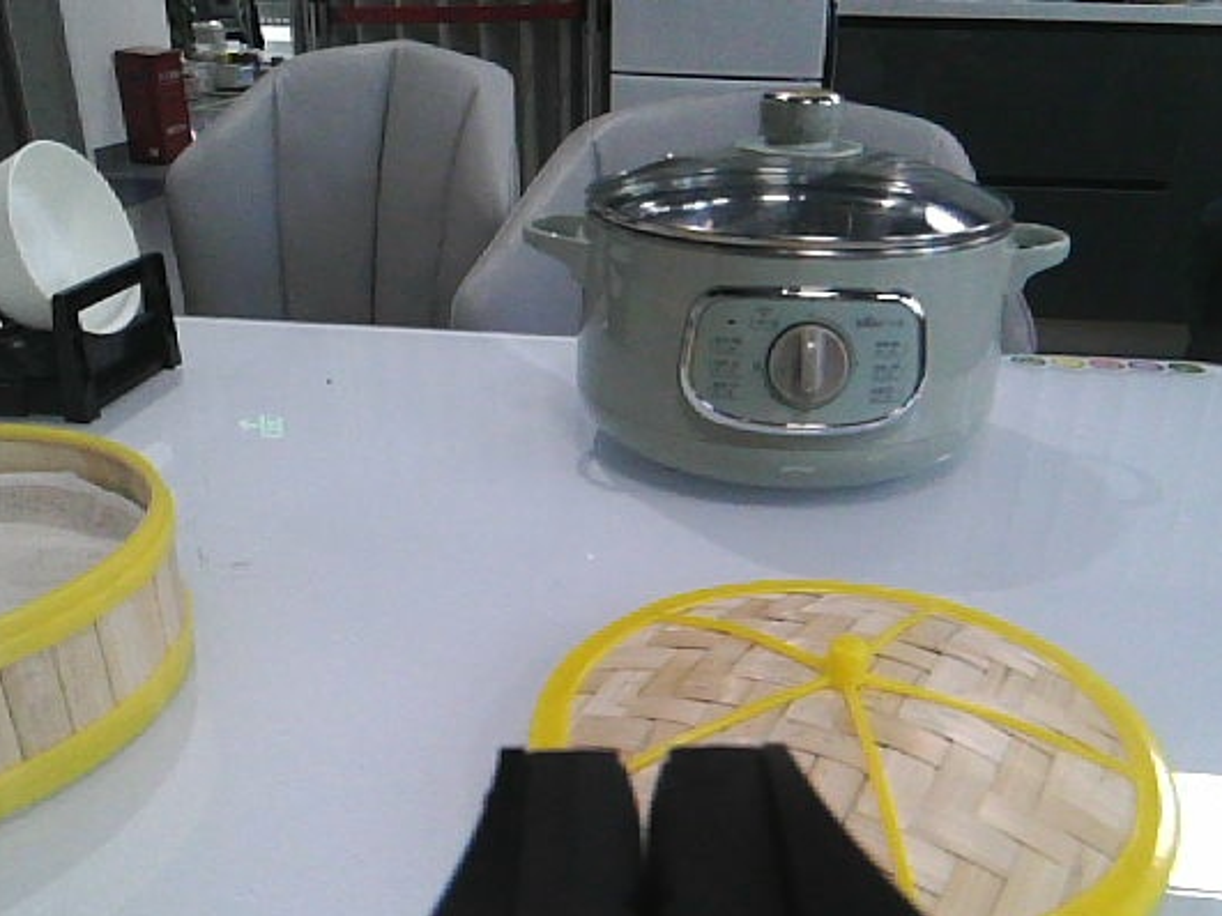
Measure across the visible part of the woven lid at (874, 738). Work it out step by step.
Actual size ≈ 21.3 cm
Edge pixels: (628, 618), (1166, 881)
Apparent size = √((1166 − 628)² + (881 − 618)²) = 599 px
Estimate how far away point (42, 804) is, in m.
0.384
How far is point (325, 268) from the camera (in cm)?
154.1
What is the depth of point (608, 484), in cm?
63.2
